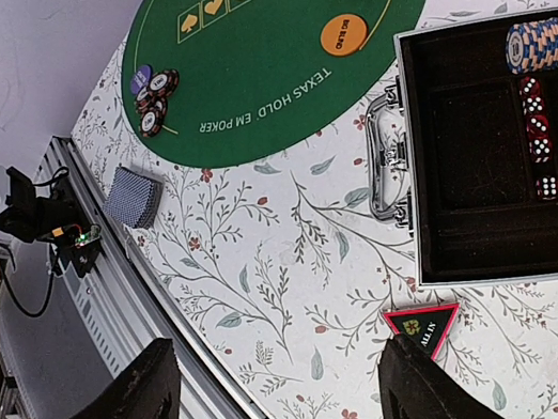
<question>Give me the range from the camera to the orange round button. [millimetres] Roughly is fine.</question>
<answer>341</answer>
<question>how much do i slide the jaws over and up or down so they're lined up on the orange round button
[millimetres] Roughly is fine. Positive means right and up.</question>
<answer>+70, +63</answer>
